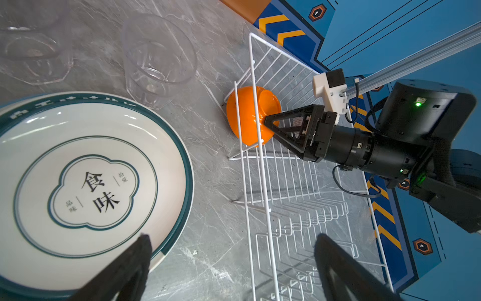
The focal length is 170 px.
in the image, relative to the plate at (97, 181), is the orange bowl at (268, 102) left or right?
Right
Using the plate at (97, 181) as the origin, is the orange bowl at (268, 102) up or down along the image's vertical axis?
Up
In the direction the gripper is pointing, would moving 160 millimeters leave the fingertips short of the orange bowl at (268, 102)? (yes/no)
Yes
